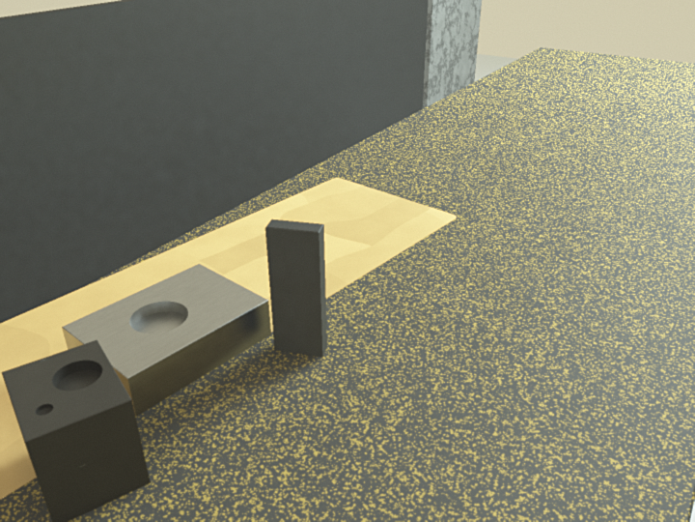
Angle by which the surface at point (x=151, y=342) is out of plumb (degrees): 90
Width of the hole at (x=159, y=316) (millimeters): 49
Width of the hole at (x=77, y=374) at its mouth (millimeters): 31
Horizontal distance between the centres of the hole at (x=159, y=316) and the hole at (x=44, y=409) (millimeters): 155
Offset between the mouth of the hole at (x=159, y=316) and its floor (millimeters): 11
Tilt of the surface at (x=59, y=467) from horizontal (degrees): 90
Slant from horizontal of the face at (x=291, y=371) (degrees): 0
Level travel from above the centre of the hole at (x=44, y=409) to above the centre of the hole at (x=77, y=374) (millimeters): 33
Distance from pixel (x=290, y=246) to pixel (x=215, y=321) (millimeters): 95
